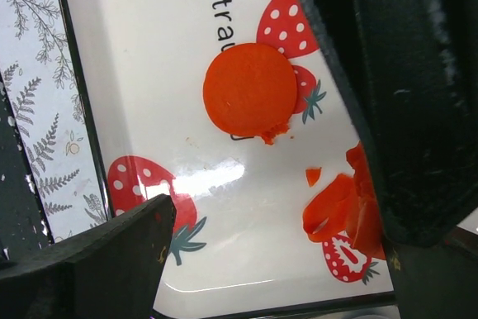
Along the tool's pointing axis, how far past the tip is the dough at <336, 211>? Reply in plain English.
The remaining forward travel before the fingers are even with the dough at <336, 211> is 4.6 cm.
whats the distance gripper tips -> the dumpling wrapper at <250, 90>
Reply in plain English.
From the fingertips, the distance to the dumpling wrapper at <250, 90> comes to 11.3 cm.
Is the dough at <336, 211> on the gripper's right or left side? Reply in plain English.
The dough at <336, 211> is positioned to the gripper's right.
